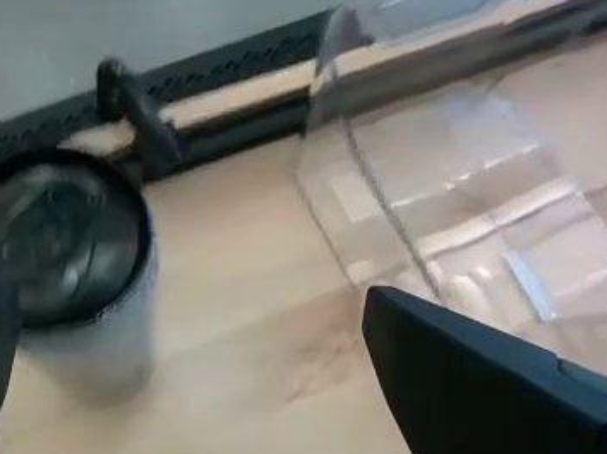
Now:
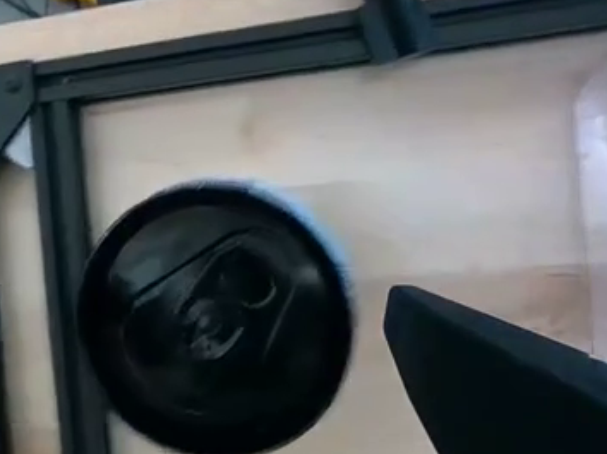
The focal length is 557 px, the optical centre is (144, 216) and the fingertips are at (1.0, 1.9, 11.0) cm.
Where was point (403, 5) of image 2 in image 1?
[163, 135]
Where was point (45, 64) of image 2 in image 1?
out of view
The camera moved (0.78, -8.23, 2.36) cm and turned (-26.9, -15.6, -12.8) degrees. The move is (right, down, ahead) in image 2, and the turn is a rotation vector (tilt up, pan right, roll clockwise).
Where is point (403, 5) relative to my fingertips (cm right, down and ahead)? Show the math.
Match in image 1: (163, 135)
Lens distortion: small
With the camera's turn undone = (163, 135) rotated by (26.9, 15.6, 12.8) degrees = (402, -162)
Parallax in y = -162 - 5 = -167 px
Pixels from centre = -162 - 216 = -378 px
Depth = (focal length * move down - pixels from centre * move ahead) / parallax = (557 * (-8.23) - (-378) * 2.36) / (-167) = (-4584.11 - (-892.08)) / (-167) = -3692.03 / (-167) = 22.1 cm
Right of the camera = (x - centre x) * depth / focal length = (403 - 144) * 22.1 / 557 = 10.3 cm
Down from the camera = (y - centre y) * depth / focal length = (5 - 216) * 22.1 / 557 = -8.4 cm
Offset = (right, down, depth) - fingertips = (10.3, -8.4, 22.1) - (1.0, 1.9, 11.0) = (9.3, -10.3, 11.1) cm
Would the fingertips close on that exact spot? no
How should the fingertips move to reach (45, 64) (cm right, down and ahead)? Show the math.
Match in image 1: out of view, so can't triangulate
Depth: about 25.9 cm
Right of the camera = (x - centre x) * depth / focal length = (45 - 144) * 25.9 / 557 = -4.6 cm
Down from the camera = (y - centre y) * depth / focal length = (64 - 216) * 25.9 / 557 = -7.1 cm
Offset = (right, down, depth) - fingertips = (-4.6, -7.1, 25.9) - (1.0, 1.9, 11.0) = (-5.6, -9.0, 14.9) cm
Would the fingertips close on that exact spot? no
